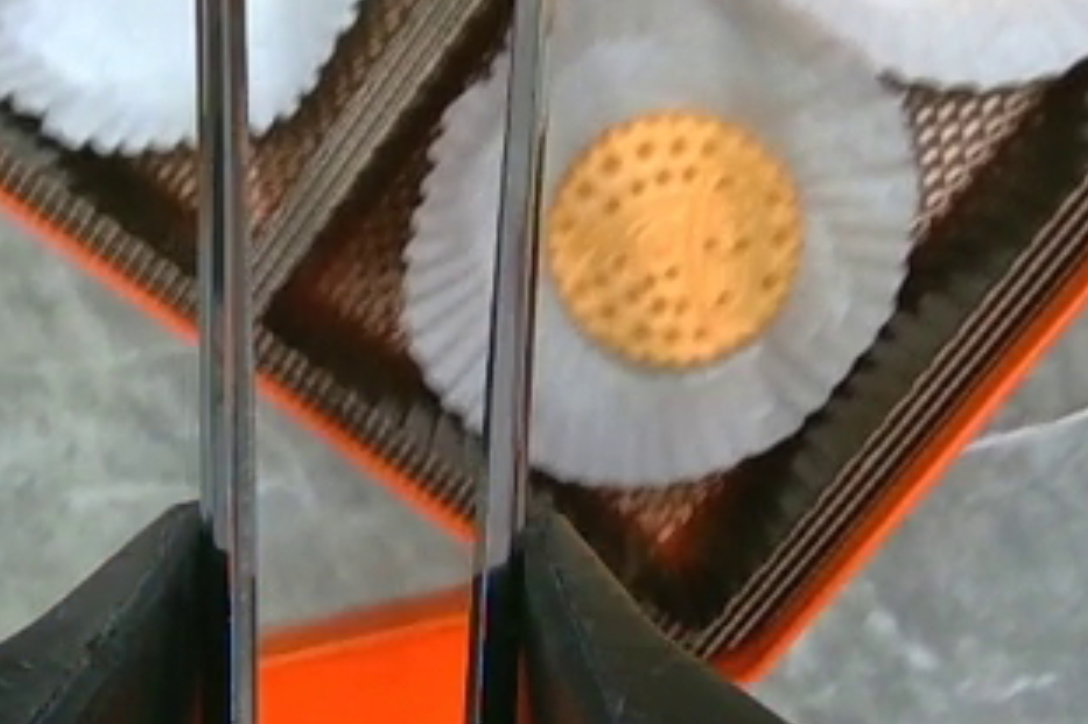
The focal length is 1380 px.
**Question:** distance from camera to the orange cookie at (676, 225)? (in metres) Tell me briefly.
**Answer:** 0.257 m.

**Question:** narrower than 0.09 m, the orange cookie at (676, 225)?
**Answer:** Yes

